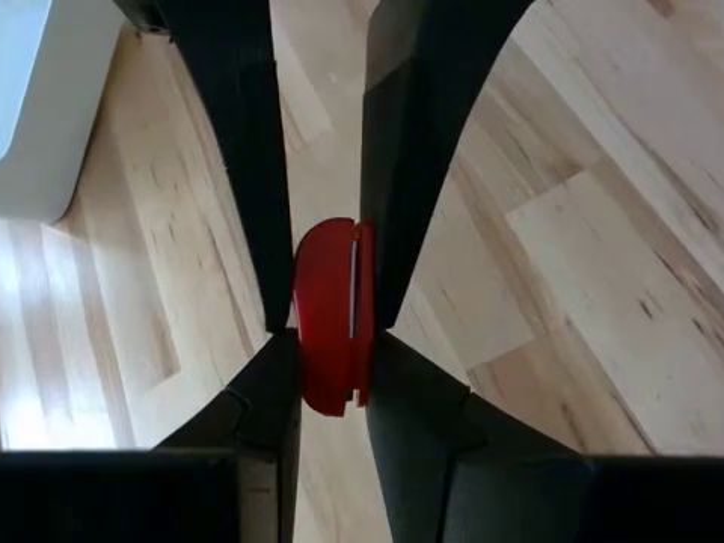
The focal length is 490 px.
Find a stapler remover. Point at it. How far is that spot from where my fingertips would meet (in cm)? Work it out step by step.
Where the fingertips would meet: at (338, 361), depth ≈ 11.0 cm
Stapler remover: at (332, 315), depth ≈ 9.5 cm
Forward = object depth − fingertip depth = 9.5 − 11.0 = -1.5 cm
Right of the fingertips ≈ -0.2 cm
Down from the fingertips ≈ -1.1 cm
Distance = √(forward² + right² + down²) = √((-1.5)² + (-0.2)² + (-1.1)²) = 1.9 cm
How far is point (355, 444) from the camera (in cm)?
21.2
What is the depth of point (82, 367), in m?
0.304
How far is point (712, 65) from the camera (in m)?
0.177
